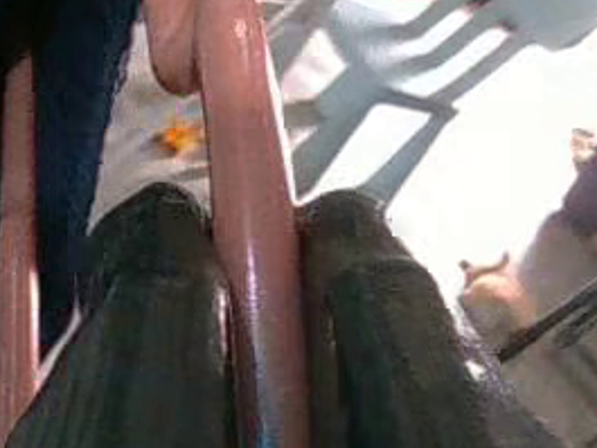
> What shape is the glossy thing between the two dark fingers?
Long, straight and narrow
> I'd like the distance from the camera to the pink rod at pixel (248, 88).
Around 87 mm.
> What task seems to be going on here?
The gripper seems to be holding or closing around a long, shiny bar.
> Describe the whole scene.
Two dark gripper fingers reach up from the bottom of the view, on either side of a long, glossy pinkish-brown bar. Behind them is a pale, brightly lit surface crossed by bluish-grey shadows, with a small blurry orange-yellow thing on it. Dark blue material is at the left, and small tan shapes are at the right.
